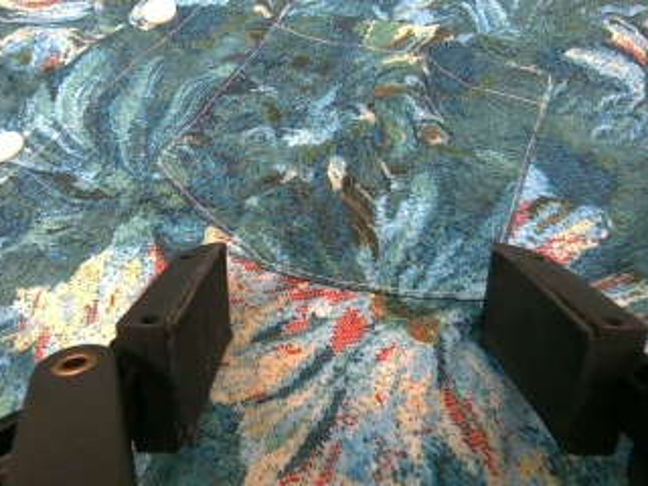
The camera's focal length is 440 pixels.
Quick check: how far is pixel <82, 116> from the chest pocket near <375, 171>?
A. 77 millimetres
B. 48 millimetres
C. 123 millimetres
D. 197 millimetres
C. 123 millimetres
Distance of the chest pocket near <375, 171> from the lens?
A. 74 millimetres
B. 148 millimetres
B. 148 millimetres
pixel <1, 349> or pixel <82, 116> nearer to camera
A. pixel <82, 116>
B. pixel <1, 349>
B. pixel <1, 349>
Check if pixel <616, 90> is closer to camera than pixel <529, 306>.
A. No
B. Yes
A. No
